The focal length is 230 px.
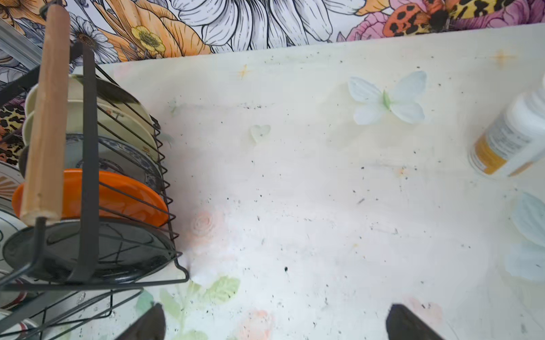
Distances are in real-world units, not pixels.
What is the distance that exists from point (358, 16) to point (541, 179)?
306 millimetres

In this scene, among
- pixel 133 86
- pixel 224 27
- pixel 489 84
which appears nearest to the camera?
pixel 489 84

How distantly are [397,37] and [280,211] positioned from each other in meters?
0.312

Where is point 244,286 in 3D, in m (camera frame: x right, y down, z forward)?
(-0.035, 0.136, 0.274)

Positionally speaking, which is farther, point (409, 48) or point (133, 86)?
point (133, 86)

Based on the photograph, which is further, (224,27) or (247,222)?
(224,27)

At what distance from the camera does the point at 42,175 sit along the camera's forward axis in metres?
0.147

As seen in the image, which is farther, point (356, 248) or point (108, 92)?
point (108, 92)

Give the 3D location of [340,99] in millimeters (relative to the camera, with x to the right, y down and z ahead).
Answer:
(101, -97, 347)

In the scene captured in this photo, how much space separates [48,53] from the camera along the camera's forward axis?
0.692 feet

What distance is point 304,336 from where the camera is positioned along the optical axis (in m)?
0.234

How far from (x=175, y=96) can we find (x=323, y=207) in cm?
36.2

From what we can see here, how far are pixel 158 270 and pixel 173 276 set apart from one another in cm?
2.2

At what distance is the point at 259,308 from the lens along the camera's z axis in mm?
258

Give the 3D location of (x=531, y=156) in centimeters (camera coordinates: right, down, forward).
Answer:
(23.1, -1.1, 20.0)

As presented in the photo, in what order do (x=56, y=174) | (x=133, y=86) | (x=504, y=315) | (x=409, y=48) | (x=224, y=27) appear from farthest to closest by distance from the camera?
(x=133, y=86) → (x=224, y=27) → (x=409, y=48) → (x=504, y=315) → (x=56, y=174)

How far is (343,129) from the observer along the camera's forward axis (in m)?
0.324

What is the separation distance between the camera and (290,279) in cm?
26.2

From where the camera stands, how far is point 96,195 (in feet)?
0.645

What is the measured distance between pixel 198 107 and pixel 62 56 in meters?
0.224

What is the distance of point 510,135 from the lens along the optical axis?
7.82 inches

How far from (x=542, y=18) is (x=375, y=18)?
0.217 meters

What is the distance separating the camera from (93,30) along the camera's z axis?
0.518m
